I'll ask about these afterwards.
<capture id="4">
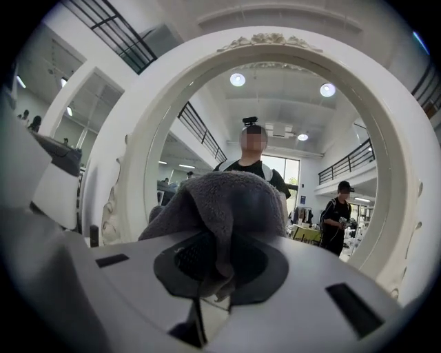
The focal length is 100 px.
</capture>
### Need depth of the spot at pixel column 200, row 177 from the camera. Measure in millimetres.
101 mm

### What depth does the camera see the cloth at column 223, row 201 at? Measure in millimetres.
92 mm

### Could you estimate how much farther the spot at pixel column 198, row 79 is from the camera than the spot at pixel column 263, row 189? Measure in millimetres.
145 mm

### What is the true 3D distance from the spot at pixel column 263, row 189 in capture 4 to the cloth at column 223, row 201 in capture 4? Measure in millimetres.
38 mm

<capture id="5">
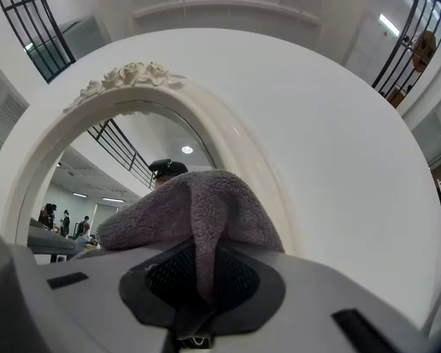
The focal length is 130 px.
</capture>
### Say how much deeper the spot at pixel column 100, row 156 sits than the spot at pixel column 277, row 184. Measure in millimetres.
2095 mm

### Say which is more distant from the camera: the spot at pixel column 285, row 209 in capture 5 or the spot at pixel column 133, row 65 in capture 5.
The spot at pixel column 133, row 65 in capture 5

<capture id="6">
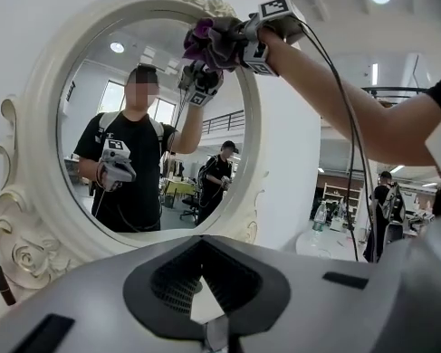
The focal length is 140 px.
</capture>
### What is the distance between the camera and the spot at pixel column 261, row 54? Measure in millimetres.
210 mm

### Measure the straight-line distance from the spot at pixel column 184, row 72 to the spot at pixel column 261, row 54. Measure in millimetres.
256 mm

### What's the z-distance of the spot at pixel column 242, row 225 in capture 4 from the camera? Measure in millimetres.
88 mm

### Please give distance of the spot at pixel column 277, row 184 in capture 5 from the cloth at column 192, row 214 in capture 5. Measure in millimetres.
73 mm

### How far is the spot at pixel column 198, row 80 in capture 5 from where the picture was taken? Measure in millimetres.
177 mm

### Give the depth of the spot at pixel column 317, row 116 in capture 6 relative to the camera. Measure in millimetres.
1238 mm

